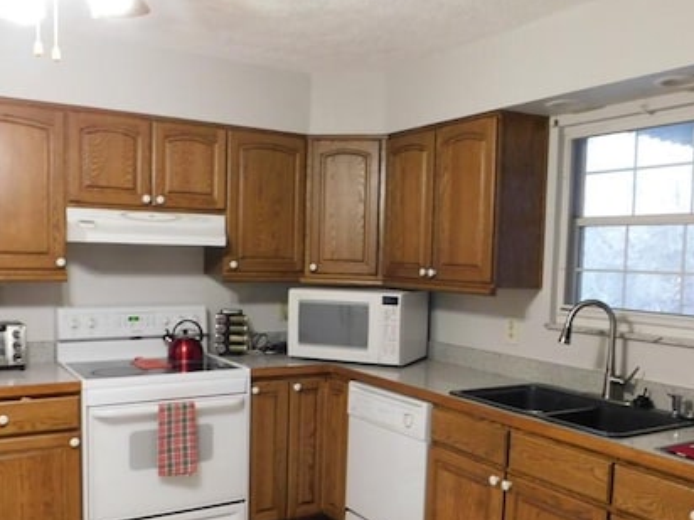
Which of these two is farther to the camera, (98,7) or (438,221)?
(438,221)

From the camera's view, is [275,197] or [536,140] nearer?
[536,140]

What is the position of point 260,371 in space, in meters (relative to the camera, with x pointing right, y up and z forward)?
(-0.41, -0.53, 3.27)

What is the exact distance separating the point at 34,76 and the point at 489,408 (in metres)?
2.33

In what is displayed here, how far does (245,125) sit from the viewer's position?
3567mm

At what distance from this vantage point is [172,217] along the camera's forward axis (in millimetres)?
3345

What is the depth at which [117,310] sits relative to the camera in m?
3.47

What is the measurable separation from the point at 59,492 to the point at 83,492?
0.09 metres

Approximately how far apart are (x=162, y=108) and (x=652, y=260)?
2.27 metres

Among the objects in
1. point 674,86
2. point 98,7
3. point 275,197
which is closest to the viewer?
point 98,7

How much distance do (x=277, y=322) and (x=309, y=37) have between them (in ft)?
5.23

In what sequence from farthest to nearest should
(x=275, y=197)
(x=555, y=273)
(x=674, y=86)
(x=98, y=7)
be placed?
(x=275, y=197), (x=555, y=273), (x=674, y=86), (x=98, y=7)

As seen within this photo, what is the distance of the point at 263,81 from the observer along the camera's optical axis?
362 cm

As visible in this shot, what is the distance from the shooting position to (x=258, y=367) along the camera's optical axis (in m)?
3.29

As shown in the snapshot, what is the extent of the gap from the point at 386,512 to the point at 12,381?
1652mm

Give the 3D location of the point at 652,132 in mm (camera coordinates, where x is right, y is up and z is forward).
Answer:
(1207, 502, 2784)

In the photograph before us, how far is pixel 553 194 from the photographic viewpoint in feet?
10.2

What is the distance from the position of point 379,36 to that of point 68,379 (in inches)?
76.9

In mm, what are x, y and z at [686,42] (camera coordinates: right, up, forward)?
(1084, 690, 2270)

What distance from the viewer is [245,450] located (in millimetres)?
3220

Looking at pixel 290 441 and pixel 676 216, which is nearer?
pixel 676 216

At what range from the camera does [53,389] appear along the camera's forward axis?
9.27ft

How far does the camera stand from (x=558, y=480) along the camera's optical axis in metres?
2.21
